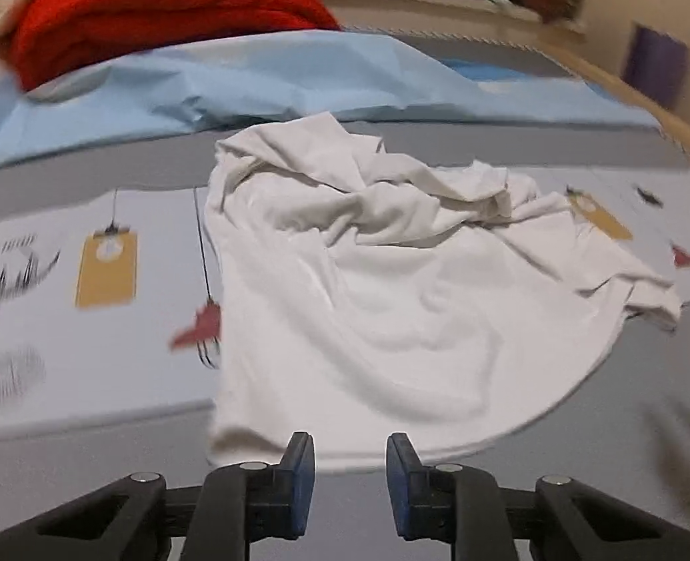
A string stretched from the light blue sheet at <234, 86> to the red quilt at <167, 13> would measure 171 mm.
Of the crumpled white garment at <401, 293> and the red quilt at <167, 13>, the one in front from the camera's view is the crumpled white garment.
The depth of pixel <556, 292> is 463 mm.
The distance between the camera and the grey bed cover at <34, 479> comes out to 281 mm.
